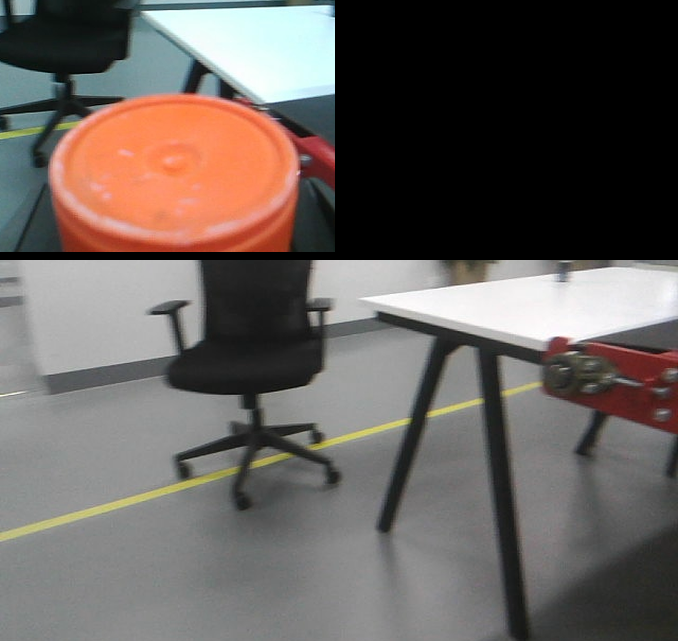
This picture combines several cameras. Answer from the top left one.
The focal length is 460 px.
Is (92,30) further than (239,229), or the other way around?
(92,30)

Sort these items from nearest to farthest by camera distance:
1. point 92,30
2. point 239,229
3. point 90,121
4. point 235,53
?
point 239,229 → point 90,121 → point 235,53 → point 92,30

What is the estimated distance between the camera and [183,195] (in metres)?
0.078

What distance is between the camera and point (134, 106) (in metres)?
0.095

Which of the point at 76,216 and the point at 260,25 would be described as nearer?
the point at 76,216

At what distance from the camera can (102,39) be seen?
5.982 ft

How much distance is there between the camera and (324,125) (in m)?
0.810

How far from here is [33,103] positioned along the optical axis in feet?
7.206

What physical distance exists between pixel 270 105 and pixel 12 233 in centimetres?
83.4

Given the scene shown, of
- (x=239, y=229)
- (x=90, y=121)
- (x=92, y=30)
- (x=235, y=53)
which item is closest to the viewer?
(x=239, y=229)

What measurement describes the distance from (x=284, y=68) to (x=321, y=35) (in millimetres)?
314

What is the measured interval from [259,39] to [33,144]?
134.8cm

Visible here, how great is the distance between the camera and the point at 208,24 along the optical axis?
4.363 ft

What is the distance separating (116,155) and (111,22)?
1943 millimetres

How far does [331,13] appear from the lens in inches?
64.17

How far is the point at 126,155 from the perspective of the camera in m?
0.085

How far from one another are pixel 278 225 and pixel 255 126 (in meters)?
0.024

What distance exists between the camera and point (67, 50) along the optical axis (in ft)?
5.610

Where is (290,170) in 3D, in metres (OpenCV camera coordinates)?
(0.022, 0.008, 0.082)

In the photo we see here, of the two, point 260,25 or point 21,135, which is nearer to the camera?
point 260,25

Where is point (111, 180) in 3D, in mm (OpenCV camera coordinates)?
(-10, 9, 80)

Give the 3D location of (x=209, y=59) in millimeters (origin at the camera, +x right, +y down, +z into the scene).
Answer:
(104, -163, 1110)

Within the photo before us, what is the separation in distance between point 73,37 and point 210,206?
1.836m
